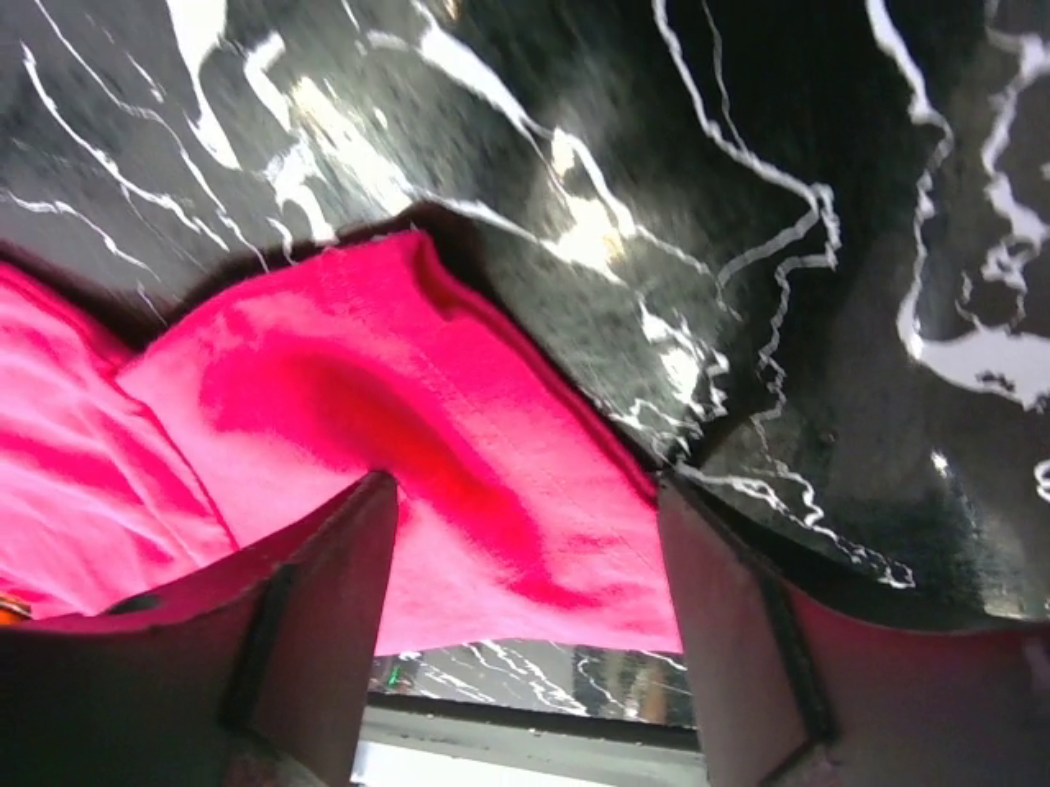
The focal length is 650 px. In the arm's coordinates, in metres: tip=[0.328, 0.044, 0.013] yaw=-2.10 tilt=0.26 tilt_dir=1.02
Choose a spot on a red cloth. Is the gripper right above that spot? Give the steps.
Red cloth: pixel (351, 361)
Where the gripper would land: (525, 477)
Gap right in the image: about -0.037 m
Gap up in the image: about 0.031 m
Image right, in the arm's axes = (cos(yaw), sin(yaw)) = (cos(-2.10), sin(-2.10)) = (-0.505, -0.863)
Image up, in the arm's axes = (-sin(yaw), cos(yaw)) = (0.863, -0.505)
Move = gap right * image right + gap up * image up = -0.037 * (-0.505, -0.863) + 0.031 * (0.863, -0.505) = (0.045, 0.016) m
Target = tip + move = (0.328, 0.044) + (0.045, 0.016) = (0.373, 0.060) m
Length of the move = sqrt(0.045^2 + 0.016^2) = 0.048 m
Lined up (within 0.02 m)? 0.048 >= 0.02, so no
